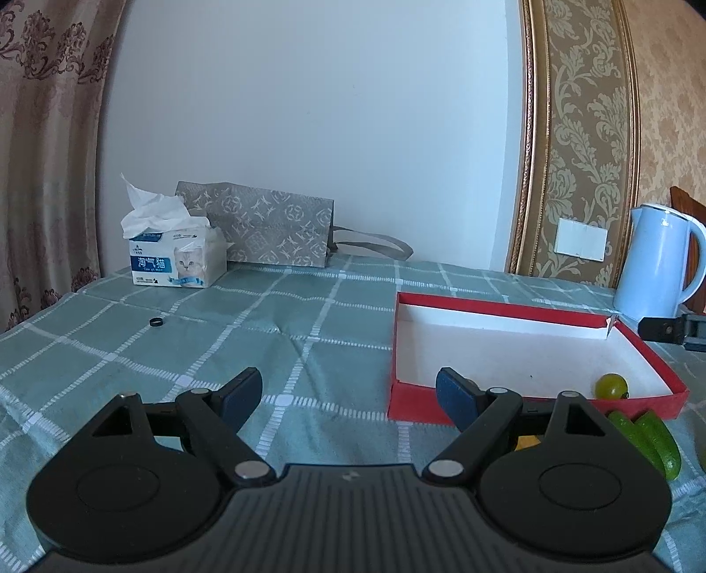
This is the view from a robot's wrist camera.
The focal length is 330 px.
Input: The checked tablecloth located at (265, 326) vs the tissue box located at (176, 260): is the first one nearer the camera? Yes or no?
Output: yes
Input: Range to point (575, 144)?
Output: about 62.2cm
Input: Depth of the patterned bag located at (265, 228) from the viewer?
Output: about 53.2cm
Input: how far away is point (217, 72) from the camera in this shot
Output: about 71.2cm
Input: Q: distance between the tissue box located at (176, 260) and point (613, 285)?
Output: about 103.2cm
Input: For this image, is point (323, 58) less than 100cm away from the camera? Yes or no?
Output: yes
